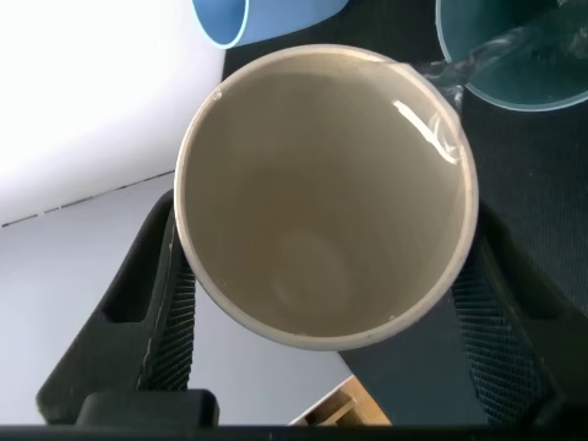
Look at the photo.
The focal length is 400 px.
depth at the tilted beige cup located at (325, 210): 14.3 cm
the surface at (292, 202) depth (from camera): 14.1 cm
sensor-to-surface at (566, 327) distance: 7.8 cm
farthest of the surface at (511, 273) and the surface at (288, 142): the surface at (288, 142)
